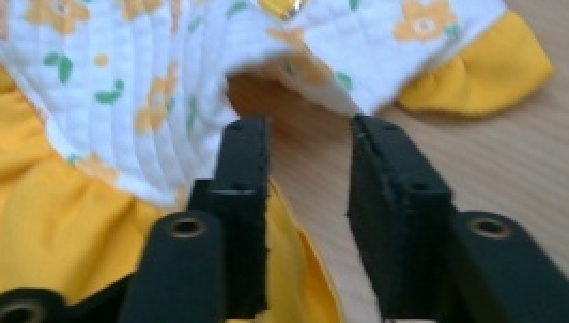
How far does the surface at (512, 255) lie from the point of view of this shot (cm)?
6.6 centimeters
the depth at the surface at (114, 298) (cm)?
6.7 centimeters
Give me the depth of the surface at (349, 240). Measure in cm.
17.2 centimeters
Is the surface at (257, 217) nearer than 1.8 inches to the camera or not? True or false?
false
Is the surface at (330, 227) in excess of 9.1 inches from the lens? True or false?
false
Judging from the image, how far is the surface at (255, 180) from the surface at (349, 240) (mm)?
101 millimeters
